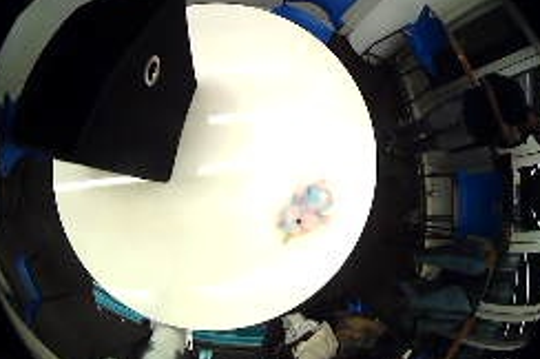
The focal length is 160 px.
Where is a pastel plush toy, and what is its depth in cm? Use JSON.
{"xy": [306, 209], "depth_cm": 37.8}
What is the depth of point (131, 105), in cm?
14.8
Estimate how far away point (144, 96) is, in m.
0.172
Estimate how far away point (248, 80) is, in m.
0.430
